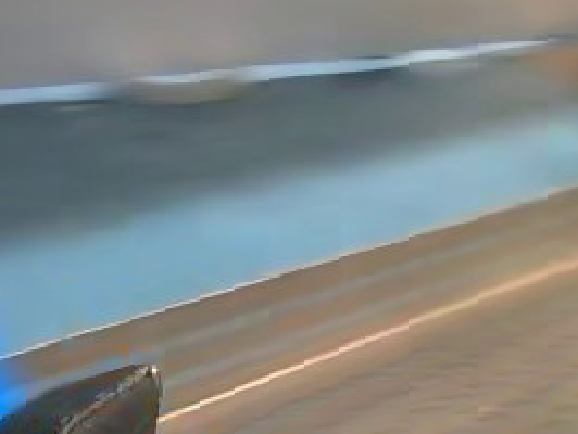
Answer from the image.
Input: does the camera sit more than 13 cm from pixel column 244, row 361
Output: Yes.
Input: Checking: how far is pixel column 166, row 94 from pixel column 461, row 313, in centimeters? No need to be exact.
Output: 31 cm.
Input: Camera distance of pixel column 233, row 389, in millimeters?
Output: 290 mm.
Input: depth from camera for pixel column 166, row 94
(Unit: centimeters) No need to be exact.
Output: 59 cm.
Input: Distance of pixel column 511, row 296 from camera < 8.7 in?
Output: No.
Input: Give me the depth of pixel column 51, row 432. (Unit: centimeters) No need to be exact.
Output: 8 cm.
